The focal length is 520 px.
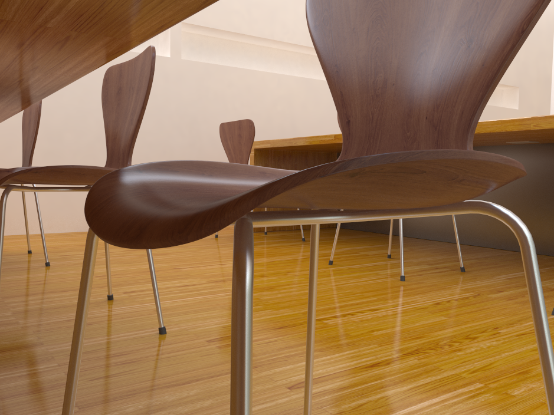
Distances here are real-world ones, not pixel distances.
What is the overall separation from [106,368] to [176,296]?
2.01 feet

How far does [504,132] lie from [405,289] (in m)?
0.77

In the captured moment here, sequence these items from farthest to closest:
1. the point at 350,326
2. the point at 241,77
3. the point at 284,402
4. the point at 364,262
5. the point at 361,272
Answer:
the point at 241,77 → the point at 364,262 → the point at 361,272 → the point at 350,326 → the point at 284,402

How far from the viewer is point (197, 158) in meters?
3.88

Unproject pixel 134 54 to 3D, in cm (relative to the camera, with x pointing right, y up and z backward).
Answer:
(-96, 104, -357)

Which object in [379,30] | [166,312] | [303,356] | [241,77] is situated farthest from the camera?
[241,77]

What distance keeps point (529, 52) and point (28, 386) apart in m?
6.73

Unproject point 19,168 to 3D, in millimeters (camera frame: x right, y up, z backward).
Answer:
(-685, 103, -1404)

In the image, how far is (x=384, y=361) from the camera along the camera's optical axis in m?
1.07

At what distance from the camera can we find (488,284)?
6.14 ft

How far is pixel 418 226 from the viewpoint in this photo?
3.26 meters

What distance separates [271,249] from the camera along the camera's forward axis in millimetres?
2723

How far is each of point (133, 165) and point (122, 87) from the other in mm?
913

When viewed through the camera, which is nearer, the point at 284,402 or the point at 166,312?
the point at 284,402

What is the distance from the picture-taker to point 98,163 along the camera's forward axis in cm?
348

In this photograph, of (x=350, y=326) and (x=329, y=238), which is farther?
(x=329, y=238)

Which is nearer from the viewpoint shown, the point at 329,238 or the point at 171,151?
the point at 329,238

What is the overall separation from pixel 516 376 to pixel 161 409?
2.18ft

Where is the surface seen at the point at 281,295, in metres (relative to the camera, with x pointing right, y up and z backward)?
(0.02, -0.28, -1.67)

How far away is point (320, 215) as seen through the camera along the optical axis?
49 cm

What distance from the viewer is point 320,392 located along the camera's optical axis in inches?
36.1

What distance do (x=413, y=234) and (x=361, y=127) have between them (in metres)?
2.79

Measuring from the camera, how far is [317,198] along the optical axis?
1.11 ft
